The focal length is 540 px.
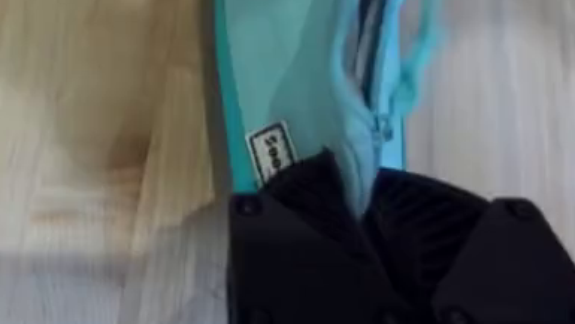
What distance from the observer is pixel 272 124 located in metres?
0.21

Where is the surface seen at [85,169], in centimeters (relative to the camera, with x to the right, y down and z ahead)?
(-9.5, 0.4, 24.8)

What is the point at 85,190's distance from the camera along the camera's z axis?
0.805 ft

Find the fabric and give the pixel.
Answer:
(288,2)

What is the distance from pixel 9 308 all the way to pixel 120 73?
0.12m

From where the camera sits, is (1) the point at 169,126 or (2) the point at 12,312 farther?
(1) the point at 169,126

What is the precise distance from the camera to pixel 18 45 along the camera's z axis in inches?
9.88

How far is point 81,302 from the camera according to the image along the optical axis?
23.3cm

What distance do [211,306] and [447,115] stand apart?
0.18 m

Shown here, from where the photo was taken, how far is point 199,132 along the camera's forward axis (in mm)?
273

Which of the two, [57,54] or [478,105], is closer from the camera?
[57,54]

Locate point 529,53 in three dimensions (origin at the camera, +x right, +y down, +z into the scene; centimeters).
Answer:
(15.3, -7.0, 36.9)

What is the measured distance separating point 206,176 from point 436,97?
149mm

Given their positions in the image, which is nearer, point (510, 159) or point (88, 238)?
point (88, 238)

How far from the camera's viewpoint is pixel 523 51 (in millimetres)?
368

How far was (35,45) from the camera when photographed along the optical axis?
25.4 centimetres

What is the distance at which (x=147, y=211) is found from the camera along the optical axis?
0.831 ft

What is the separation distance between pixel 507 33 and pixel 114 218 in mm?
273
